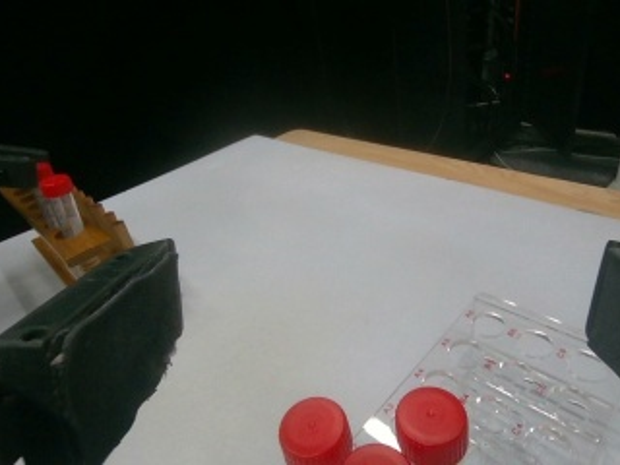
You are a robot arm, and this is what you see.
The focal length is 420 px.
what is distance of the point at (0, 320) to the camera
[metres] around 0.421 m
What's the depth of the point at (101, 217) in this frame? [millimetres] around 407 mm
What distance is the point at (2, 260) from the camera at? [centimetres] around 52.4 cm
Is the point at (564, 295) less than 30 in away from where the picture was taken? yes
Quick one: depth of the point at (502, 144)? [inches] around 79.1 in
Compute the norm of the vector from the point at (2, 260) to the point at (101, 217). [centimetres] around 21.1 cm
